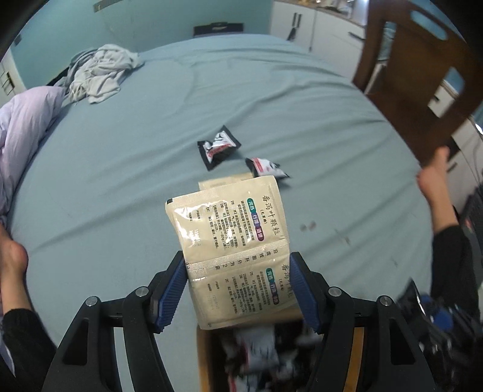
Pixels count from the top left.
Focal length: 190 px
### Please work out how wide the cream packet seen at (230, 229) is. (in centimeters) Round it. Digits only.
7

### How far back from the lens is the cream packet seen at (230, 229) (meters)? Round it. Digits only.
0.11

